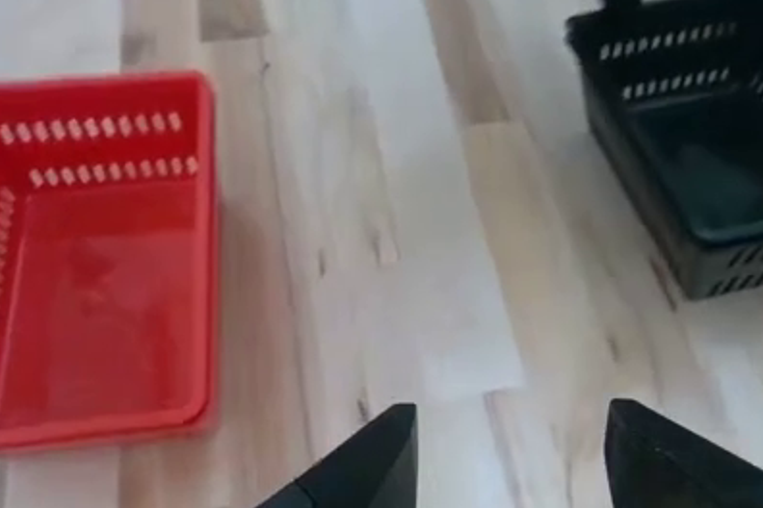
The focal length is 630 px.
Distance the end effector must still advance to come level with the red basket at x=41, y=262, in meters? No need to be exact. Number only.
0.18

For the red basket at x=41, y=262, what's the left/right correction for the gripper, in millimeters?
197 left

